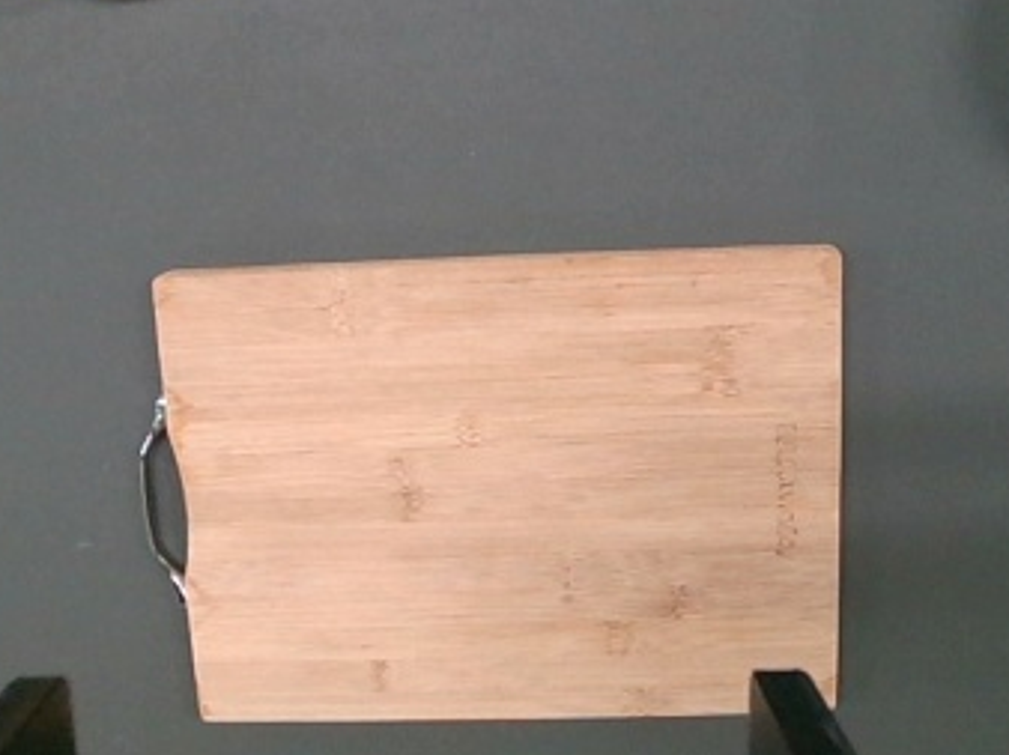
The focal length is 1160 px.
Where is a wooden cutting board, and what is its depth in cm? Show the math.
Position in the image: (497, 481)
Opposite edges: (182, 498), (839, 478)
Size in pixels = √((839 - 182)² + (498 - 478)²) = 657 px
Real size ≈ 32.6 cm
Distance from the camera = focal length × real size / size in pixels = 1160 × 32.6 / 657 = 57.6 cm
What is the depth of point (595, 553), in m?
0.58
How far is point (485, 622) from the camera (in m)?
0.59
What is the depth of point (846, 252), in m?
0.55
